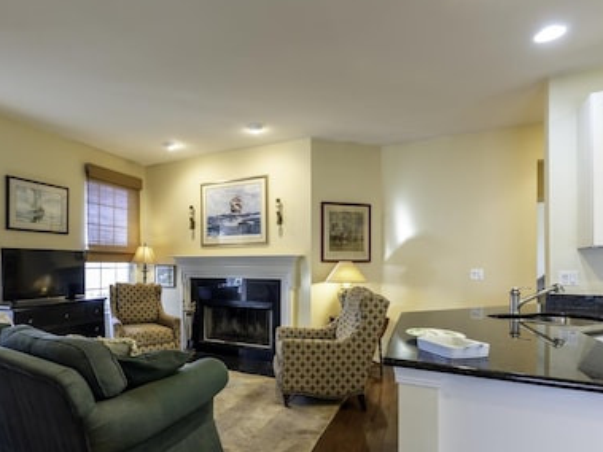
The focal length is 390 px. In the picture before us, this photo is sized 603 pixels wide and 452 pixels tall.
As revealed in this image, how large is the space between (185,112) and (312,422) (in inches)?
121

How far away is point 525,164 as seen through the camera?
16.1 feet

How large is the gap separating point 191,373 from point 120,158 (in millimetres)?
4146

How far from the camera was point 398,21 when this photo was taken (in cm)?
273

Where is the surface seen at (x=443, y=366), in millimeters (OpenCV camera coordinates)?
(429, 455, 1319)

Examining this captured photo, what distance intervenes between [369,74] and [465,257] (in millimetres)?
2608

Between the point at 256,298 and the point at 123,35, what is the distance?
3277 millimetres

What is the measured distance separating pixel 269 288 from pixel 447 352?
3598mm

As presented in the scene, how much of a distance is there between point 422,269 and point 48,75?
14.6 ft

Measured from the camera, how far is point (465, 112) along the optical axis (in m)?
4.43

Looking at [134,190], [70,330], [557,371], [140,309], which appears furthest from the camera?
[134,190]

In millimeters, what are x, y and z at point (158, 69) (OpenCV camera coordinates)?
(-1133, -1197, 3024)

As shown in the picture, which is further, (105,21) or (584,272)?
(584,272)

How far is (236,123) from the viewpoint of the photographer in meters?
4.31

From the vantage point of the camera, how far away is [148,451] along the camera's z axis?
5.68 ft

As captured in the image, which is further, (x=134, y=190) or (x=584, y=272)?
(x=134, y=190)

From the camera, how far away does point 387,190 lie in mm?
5449

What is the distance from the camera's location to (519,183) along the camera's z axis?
16.1ft

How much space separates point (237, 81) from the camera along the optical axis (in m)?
3.36

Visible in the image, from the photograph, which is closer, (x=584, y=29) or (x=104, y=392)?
(x=104, y=392)

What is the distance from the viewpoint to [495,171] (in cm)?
500

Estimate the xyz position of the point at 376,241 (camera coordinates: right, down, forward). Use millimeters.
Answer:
(881, 232, 5354)

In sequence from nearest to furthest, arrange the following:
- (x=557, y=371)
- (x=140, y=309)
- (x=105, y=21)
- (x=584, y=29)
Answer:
(x=557, y=371), (x=105, y=21), (x=584, y=29), (x=140, y=309)
